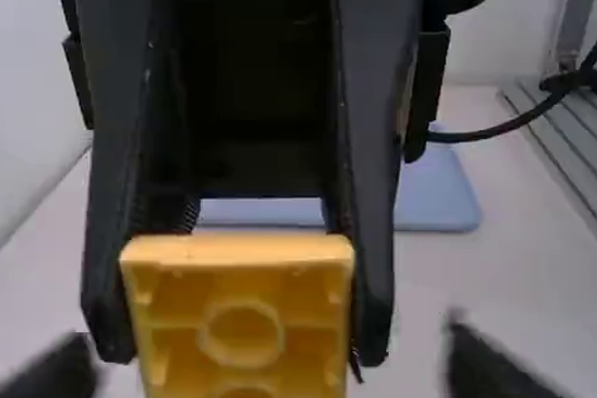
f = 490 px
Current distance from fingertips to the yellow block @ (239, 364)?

Something like 2.6 cm.

